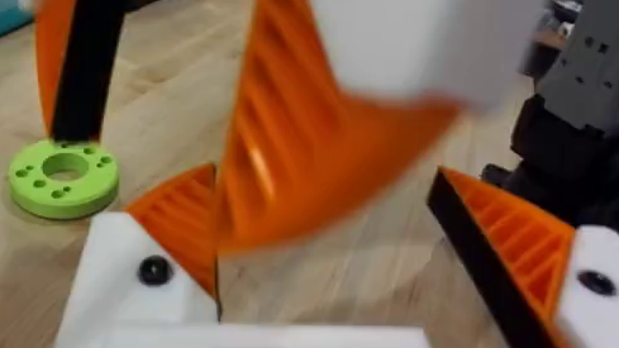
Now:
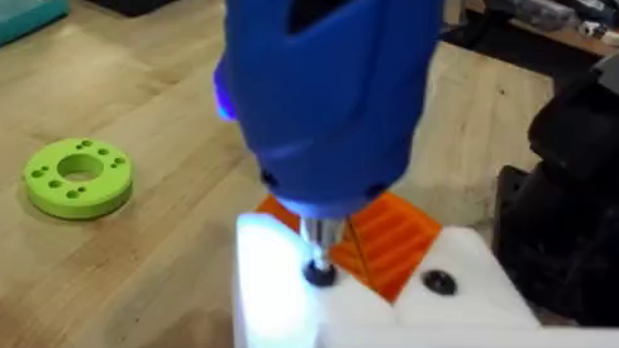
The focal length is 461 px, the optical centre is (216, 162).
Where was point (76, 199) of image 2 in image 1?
[61, 199]
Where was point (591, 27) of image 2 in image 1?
[569, 28]
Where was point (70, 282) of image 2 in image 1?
[55, 283]
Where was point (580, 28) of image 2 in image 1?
[559, 30]
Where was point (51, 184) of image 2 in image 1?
[35, 183]
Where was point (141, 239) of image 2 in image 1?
hidden
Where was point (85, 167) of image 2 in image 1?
[70, 167]
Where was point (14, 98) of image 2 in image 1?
out of view
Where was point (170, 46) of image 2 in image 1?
[156, 44]
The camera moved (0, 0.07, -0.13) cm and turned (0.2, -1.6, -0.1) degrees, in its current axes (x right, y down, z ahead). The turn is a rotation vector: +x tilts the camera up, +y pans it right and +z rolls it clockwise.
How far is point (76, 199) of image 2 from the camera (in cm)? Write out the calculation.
Same point in image 1: (61, 199)
Lens distortion: small
With the camera's turn undone = (61, 199) rotated by (-0.2, 1.6, 0.1) degrees = (75, 200)
Disparity in x = 75 - 76 = -1 px, too small to triangulate
Depth ≈ 36.2 cm
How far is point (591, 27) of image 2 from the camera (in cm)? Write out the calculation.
Same point in image 1: (569, 28)
Lens distortion: small
With the camera's turn undone = (569, 28) rotated by (-0.2, 1.6, 0.1) degrees = (590, 27)
Disparity in x = 590 - 591 = -1 px, too small to triangulate
Depth ≈ 164.4 cm
